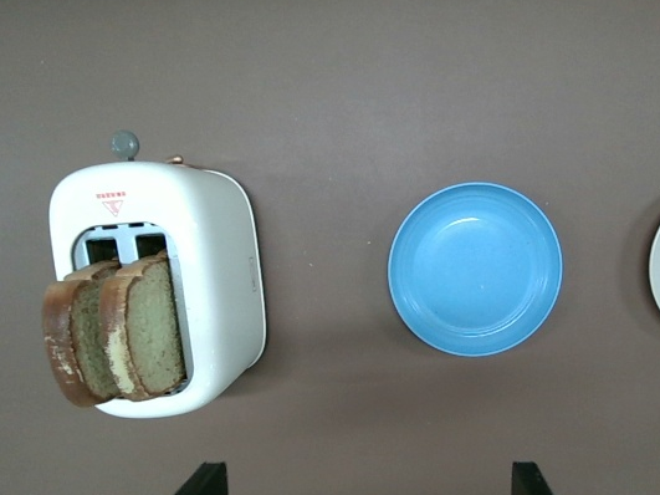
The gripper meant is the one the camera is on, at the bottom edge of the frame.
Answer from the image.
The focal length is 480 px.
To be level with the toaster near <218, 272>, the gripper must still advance 269 mm.
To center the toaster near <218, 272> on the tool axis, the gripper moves 154 mm to the left and 54 mm up.
